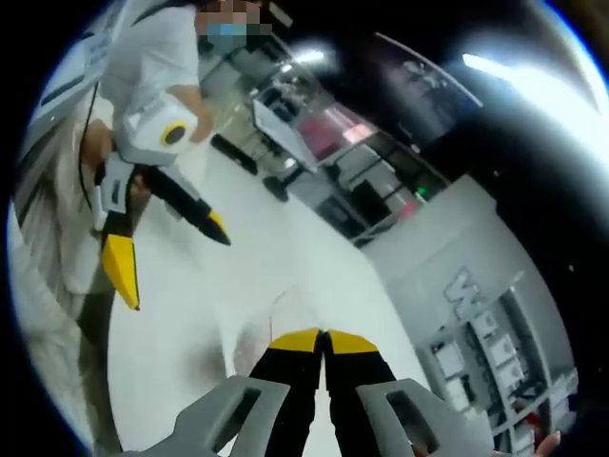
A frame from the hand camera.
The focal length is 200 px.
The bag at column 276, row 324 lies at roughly 29.0 cm from the camera.
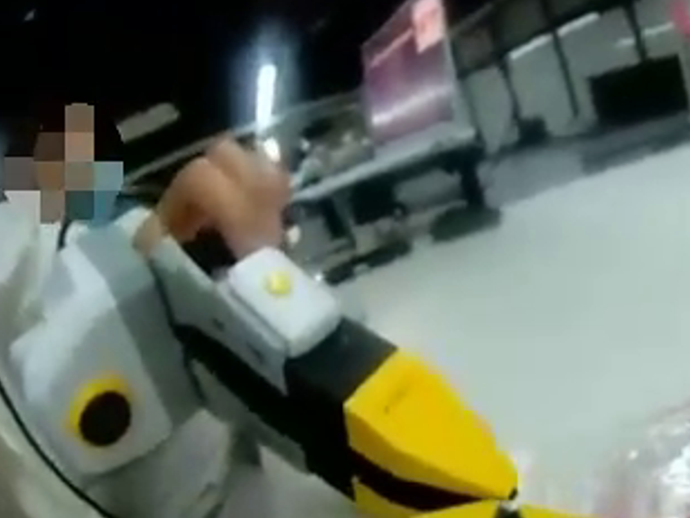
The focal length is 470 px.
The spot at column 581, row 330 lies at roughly 23.5 cm from the camera.
